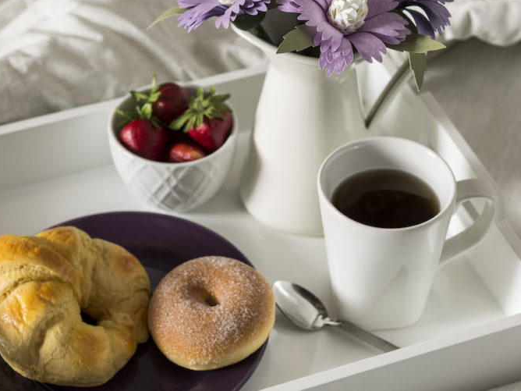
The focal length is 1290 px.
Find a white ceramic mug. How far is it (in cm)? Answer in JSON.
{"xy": [393, 253], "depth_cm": 86.3}
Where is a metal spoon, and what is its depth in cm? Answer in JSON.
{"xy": [317, 314], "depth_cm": 92.6}
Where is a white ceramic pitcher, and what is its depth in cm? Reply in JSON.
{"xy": [297, 136], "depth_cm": 95.3}
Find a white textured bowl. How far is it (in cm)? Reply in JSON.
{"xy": [171, 175], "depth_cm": 98.1}
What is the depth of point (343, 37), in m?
0.84
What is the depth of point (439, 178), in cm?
89.9
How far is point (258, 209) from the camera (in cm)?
101.0
